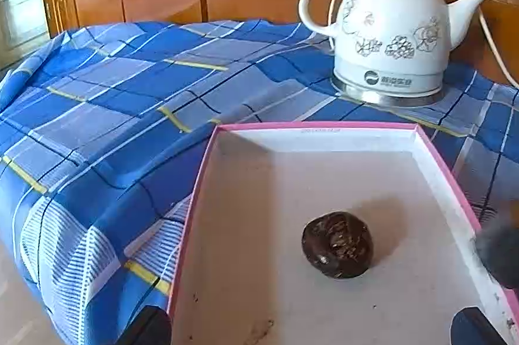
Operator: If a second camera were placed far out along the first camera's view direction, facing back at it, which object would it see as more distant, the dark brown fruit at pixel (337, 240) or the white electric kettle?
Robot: The dark brown fruit
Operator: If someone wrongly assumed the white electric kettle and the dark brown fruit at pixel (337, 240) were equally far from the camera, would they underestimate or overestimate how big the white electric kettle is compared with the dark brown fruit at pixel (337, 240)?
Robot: Underestimate
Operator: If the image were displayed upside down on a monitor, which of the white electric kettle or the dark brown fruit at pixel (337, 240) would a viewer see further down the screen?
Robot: The white electric kettle
